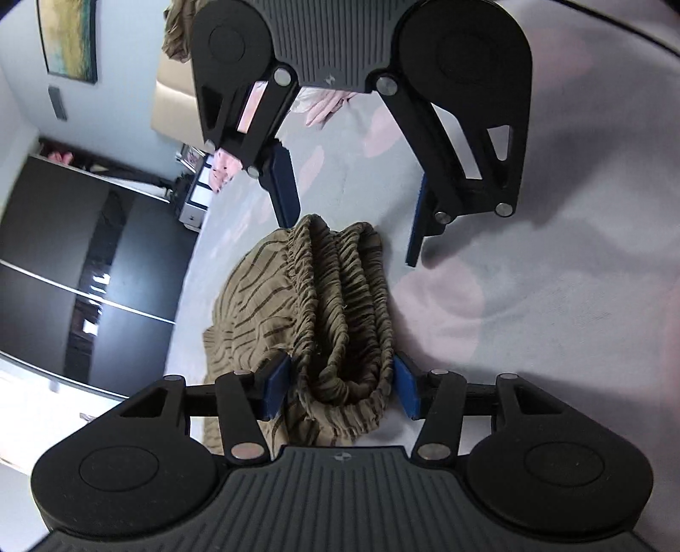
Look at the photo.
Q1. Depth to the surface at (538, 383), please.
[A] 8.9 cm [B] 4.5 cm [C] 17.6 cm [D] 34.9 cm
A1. [A] 8.9 cm

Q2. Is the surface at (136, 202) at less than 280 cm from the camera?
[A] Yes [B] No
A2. [A] Yes

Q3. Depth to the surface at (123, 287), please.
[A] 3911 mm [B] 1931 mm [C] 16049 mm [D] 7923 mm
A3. [B] 1931 mm

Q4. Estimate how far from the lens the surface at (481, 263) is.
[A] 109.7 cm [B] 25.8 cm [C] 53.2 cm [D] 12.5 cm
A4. [D] 12.5 cm

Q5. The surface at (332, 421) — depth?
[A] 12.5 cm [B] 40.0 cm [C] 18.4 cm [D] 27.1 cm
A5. [A] 12.5 cm

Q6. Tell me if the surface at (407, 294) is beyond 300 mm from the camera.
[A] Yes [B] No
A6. [B] No

